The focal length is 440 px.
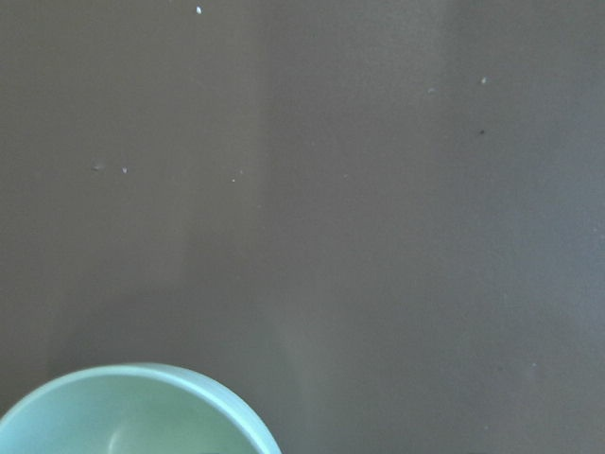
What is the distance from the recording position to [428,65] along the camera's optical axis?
207 millimetres

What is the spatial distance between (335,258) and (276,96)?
8.5cm

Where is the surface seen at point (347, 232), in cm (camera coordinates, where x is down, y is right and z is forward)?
(0.3, 2.1, 21.0)

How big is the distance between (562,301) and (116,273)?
21.4cm

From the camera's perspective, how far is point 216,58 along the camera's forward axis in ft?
0.722

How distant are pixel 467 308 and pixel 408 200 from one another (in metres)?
0.057

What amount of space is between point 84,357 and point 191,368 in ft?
0.187

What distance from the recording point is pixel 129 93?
0.225 metres

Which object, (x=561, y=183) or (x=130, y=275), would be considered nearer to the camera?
(x=561, y=183)

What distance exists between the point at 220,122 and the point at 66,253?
0.105m

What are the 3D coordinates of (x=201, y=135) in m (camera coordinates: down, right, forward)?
(-0.045, -0.051, 0.220)

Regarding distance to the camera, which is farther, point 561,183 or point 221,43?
point 221,43

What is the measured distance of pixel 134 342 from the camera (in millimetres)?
221

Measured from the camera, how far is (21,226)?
23.0cm

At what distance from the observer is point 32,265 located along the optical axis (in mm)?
229

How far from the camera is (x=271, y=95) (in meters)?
0.216

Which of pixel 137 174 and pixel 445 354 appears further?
pixel 137 174

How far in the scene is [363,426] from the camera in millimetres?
206

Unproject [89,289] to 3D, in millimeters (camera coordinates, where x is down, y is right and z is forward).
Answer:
(33, -110, 225)

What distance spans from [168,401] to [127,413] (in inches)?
0.82

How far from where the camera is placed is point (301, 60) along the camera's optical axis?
0.215 metres
